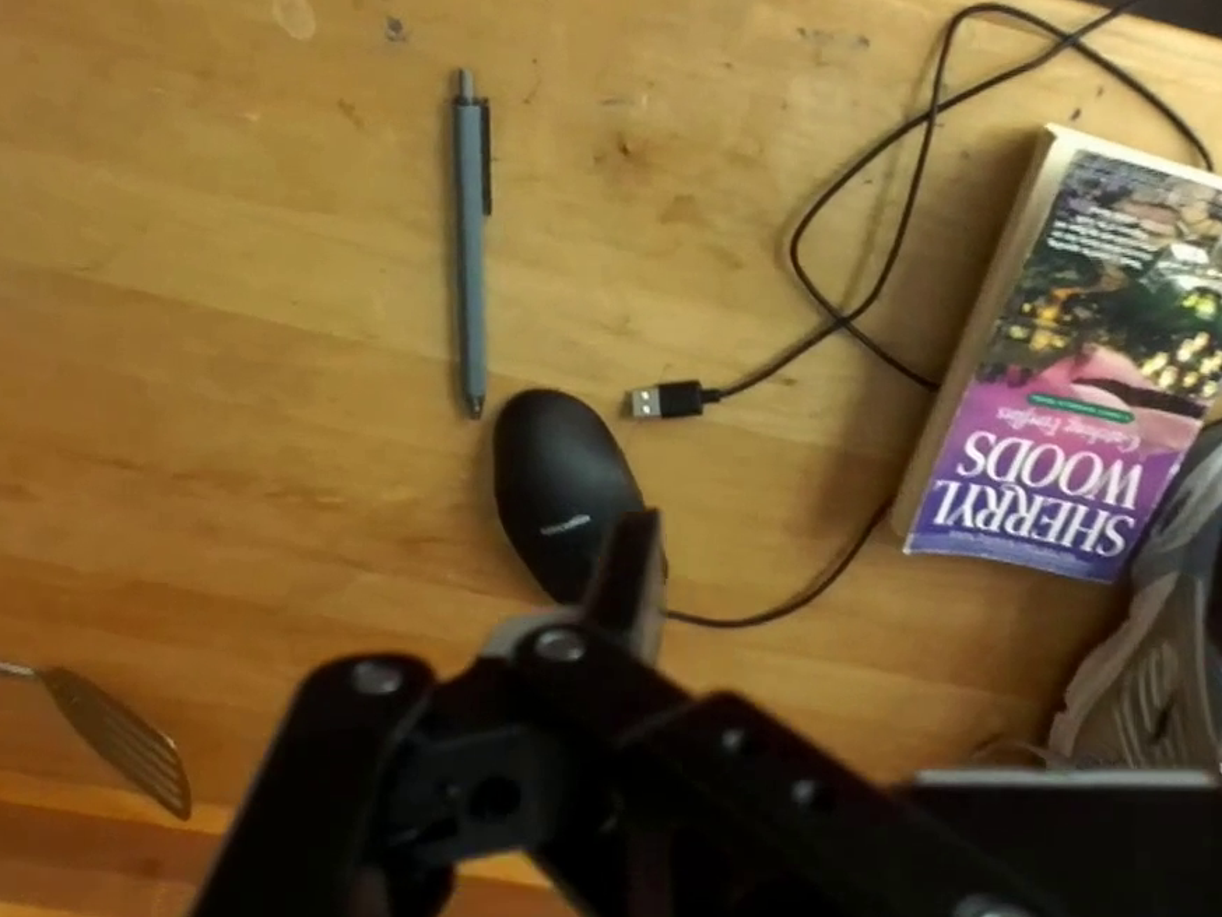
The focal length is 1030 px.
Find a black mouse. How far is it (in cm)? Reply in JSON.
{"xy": [568, 491], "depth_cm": 42.5}
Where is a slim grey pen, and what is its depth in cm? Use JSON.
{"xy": [469, 106], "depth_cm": 37.9}
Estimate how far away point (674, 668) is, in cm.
50.0
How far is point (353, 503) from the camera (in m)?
0.46
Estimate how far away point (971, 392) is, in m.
0.39
